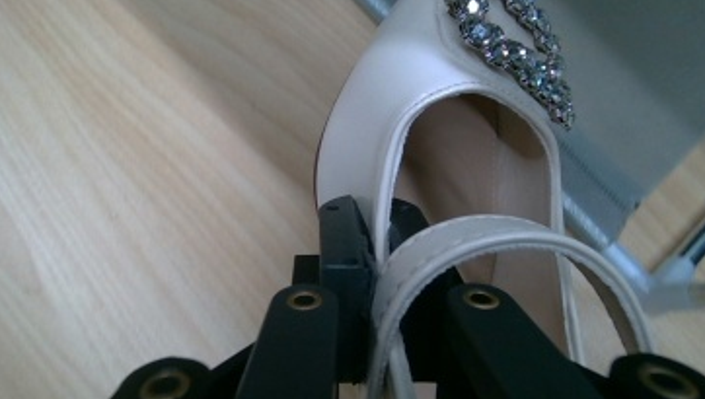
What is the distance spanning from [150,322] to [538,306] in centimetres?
13.7

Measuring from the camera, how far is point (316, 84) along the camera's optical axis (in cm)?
19.2

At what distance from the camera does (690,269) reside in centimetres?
19.0

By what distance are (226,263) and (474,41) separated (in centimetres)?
12.0

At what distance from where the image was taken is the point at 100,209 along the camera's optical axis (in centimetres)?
16.5

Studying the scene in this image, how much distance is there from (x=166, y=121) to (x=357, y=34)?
97 mm

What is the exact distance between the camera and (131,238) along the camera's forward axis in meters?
0.16

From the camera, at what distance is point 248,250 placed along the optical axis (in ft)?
0.56

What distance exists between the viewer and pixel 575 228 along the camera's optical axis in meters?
0.19

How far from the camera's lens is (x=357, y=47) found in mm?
201

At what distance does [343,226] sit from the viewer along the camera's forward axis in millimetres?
93

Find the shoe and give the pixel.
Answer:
(376,113)

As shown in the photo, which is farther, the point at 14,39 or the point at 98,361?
the point at 14,39

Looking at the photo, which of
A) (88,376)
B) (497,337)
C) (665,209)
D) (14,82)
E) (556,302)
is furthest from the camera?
(665,209)

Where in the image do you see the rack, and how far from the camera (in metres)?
(641, 84), 0.218 metres

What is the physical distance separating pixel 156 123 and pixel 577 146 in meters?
0.19

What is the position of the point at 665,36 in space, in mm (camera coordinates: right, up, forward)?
(162, 85, 228)

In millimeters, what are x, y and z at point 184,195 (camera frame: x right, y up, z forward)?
(-70, 2, 171)
